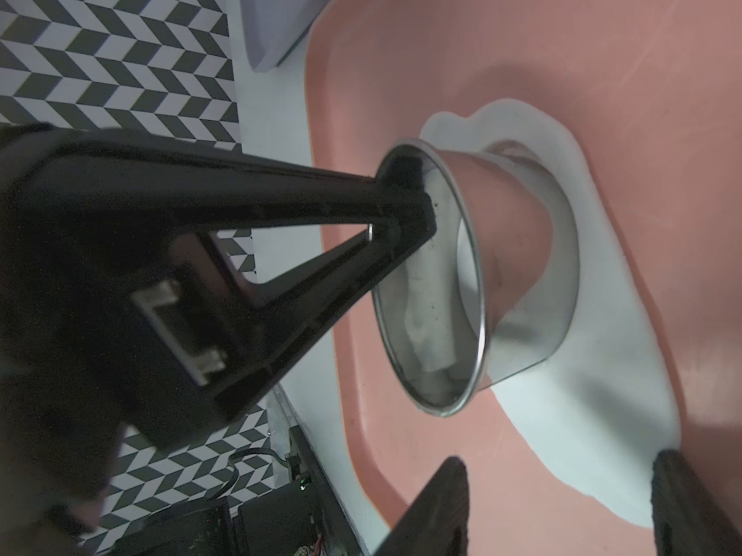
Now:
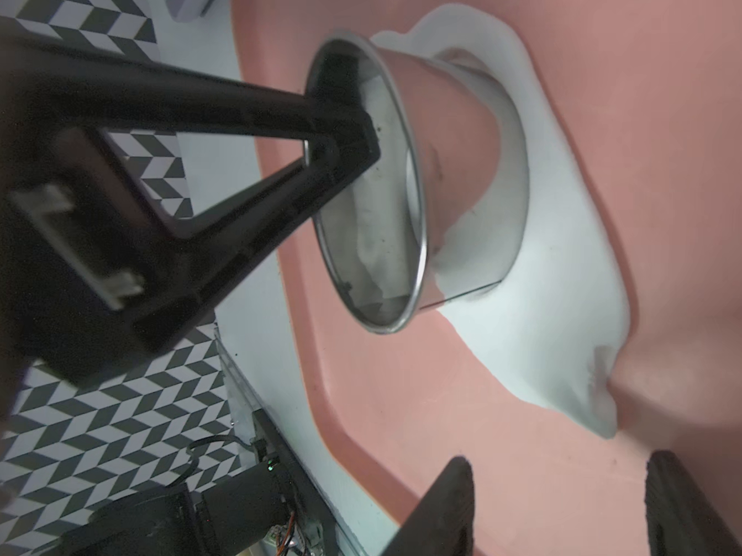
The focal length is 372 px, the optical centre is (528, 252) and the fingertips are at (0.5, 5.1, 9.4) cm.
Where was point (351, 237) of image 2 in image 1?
[402, 309]
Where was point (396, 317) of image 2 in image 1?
[448, 402]
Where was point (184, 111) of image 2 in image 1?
[274, 208]
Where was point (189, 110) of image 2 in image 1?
[278, 207]
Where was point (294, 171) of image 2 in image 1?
[359, 246]
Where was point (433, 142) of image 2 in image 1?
[494, 250]
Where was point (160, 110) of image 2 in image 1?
[255, 209]
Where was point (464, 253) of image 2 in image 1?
[513, 341]
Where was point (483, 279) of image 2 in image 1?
[528, 361]
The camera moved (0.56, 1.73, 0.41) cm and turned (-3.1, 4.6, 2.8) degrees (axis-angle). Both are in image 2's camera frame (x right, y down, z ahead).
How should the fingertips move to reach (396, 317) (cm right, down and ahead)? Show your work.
Same point in image 1: (448, 402)
Lens distortion: small
Corrected for the turn = (448, 402) rotated by (3.1, -4.6, -2.8) degrees = (425, 386)
Shift in y = 386 - 317 = 69 px
Pixels from centre = 386 - 252 = 134 px
Depth = (focal length × move down - pixels from centre × move ahead) / shift = (372 × 1.73 - 134 × 0.41) / 69 = (643.56 - 54.94) / 69 = 588.62 / 69 = 8.5 cm
Right of the camera = (x - centre x) × depth / focal length = (396 - 528) × 8.5 / 372 = -3.0 cm
Down from the camera = (y - centre y) × depth / focal length = (317 - 252) × 8.5 / 372 = 1.5 cm
From the fingertips = (right, down, depth) - fingertips = (-3.0, 1.5, 8.5) - (0.5, 5.1, 9.4) = (-3.5, -3.6, -0.9) cm
Between the fingers? no
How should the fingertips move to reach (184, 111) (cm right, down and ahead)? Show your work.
Same point in image 1: (274, 208)
Lens distortion: small
Corrected for the turn = (274, 208) rotated by (3.1, -4.6, -2.8) degrees = (223, 198)
Shift in y = 198 - 111 = 87 px
Pixels from centre = 198 - 252 = -54 px
Depth = (focal length × move down - pixels from centre × move ahead) / shift = (372 × 1.73 - (-54) × 0.41) / 87 = (643.56 - (-22.14)) / 87 = 665.7 / 87 = 7.7 cm
Right of the camera ≈ -7.1 cm
Down from the camera ≈ -2.7 cm
From the fingertips = (right, down, depth) - fingertips = (-7.1, -2.7, 7.7) - (0.5, 5.1, 9.4) = (-7.6, -7.8, -1.7) cm
Between the fingers? no
